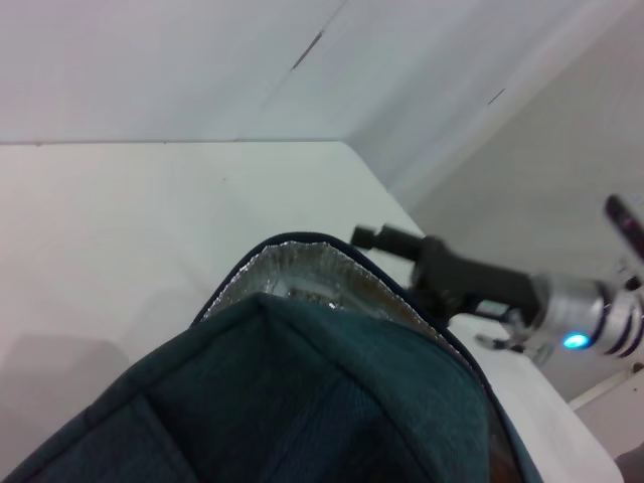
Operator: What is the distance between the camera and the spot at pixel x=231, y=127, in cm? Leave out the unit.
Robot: 62.9
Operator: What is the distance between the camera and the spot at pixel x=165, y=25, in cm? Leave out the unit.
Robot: 42.9
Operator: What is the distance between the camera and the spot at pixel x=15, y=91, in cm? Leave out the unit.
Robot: 40.0
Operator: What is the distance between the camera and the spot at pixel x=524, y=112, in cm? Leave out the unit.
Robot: 141.2
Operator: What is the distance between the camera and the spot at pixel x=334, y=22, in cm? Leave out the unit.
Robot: 56.3
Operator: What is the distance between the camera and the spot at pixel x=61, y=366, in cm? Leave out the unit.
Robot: 35.9
